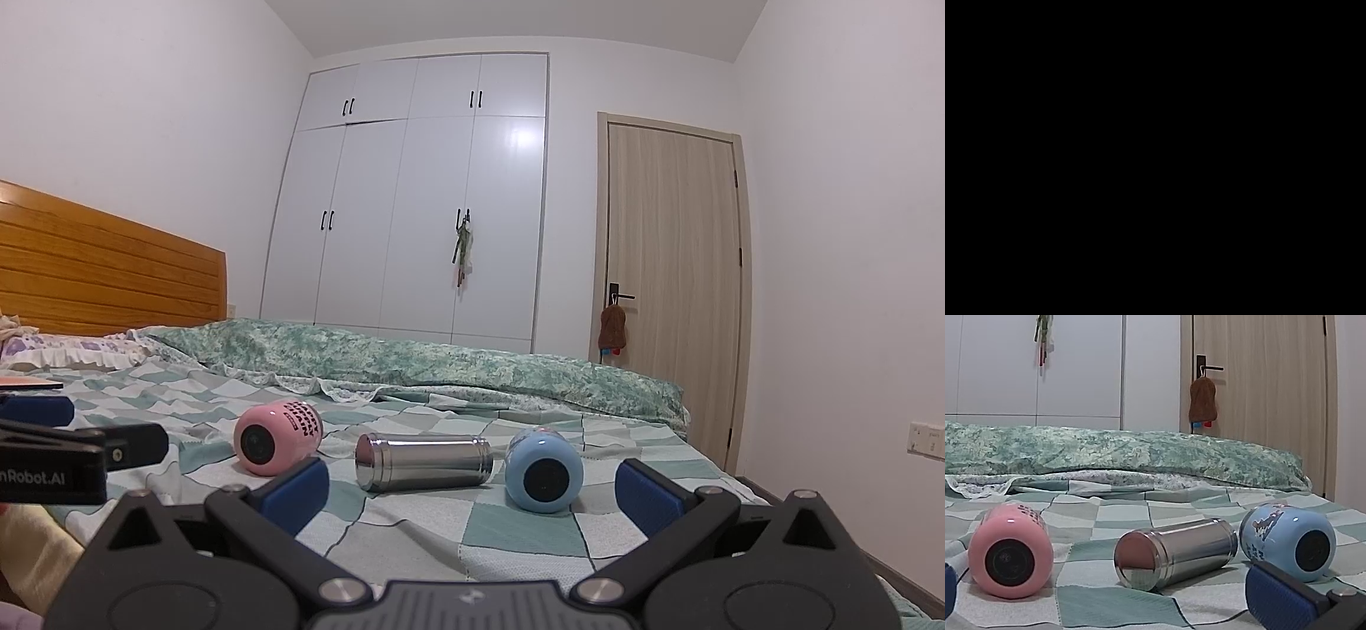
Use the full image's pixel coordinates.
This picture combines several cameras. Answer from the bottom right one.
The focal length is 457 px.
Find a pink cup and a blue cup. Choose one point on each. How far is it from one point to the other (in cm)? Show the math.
Pink cup: at (1011, 560), depth: about 39.9 cm
Blue cup: at (1290, 542), depth: about 44.3 cm
Difference across the image: about 27.8 cm
Depth difference = 44.3 - 39.9 = 4.4 cm
Distance = sqrt(difference across the image^2 + depth difference^2) = sqrt(27.8^2 + 4.4^2) = 28.1 cm
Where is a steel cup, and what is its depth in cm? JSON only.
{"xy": [1174, 551], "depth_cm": 44.0}
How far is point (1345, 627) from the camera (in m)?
0.078
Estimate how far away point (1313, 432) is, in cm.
233.2
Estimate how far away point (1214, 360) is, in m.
2.312
